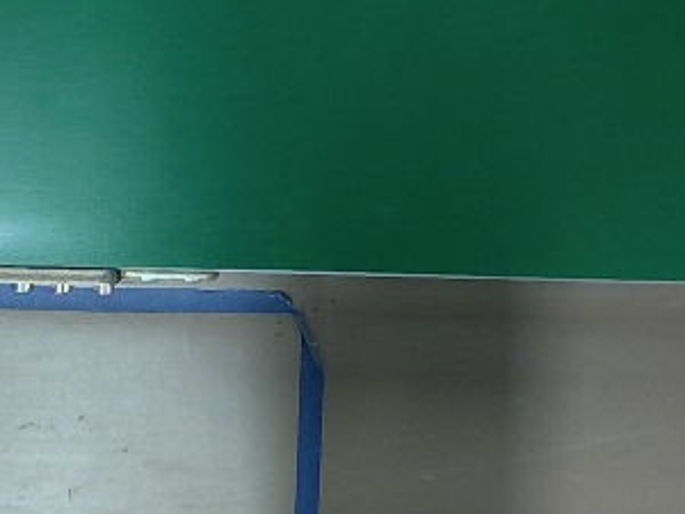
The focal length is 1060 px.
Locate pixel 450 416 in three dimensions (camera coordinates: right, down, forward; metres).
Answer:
(0.046, 0.068, 0.447)

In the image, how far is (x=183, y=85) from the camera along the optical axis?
355mm

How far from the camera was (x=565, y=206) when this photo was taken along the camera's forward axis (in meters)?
0.37

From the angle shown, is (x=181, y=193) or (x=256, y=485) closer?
(x=181, y=193)

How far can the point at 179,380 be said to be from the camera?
0.44m

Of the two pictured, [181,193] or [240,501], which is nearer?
[181,193]

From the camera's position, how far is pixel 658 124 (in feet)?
1.21

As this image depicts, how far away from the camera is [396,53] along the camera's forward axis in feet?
1.18

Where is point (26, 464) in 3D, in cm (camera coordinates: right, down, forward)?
(-13.4, 8.8, 43.6)

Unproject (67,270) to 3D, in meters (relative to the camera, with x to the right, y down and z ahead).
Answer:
(-0.094, 0.005, 0.358)

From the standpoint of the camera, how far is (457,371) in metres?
0.45

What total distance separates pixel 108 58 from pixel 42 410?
160mm

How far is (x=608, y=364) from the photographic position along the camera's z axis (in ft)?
1.47

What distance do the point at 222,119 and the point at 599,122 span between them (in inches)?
4.96

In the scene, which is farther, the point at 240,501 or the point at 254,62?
the point at 240,501

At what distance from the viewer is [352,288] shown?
1.437ft

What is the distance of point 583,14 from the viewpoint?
36.3 centimetres

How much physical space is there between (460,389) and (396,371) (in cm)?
2.8

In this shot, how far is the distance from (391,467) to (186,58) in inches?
7.67

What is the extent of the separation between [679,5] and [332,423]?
20.6cm

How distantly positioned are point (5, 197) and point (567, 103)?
19.1 cm
